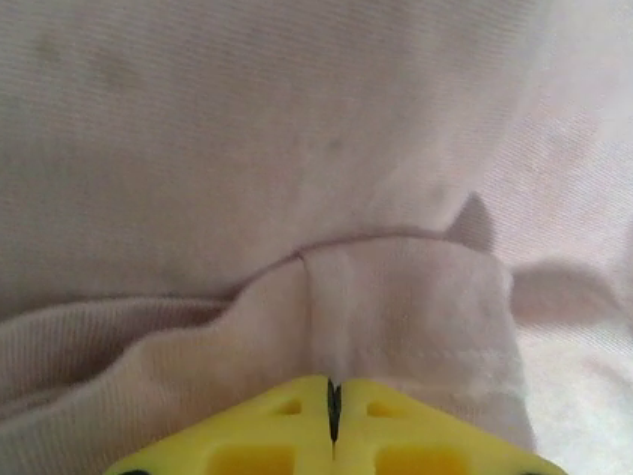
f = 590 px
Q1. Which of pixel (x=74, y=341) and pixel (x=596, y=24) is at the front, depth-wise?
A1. Pixel (x=74, y=341).

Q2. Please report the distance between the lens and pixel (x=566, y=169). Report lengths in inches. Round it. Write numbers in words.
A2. Five inches.

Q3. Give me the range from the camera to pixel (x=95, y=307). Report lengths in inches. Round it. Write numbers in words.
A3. Three inches.

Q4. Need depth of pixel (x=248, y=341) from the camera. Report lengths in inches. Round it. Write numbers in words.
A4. Four inches.

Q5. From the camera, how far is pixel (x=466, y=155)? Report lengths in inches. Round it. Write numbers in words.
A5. Five inches.

